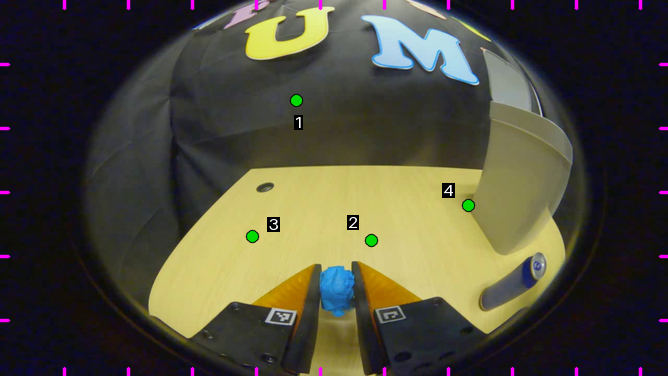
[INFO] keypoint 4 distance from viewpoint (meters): 0.392
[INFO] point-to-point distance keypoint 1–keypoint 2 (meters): 0.490
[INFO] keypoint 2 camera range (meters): 0.330
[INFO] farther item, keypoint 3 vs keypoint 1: keypoint 1
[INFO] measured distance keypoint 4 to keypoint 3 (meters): 0.604
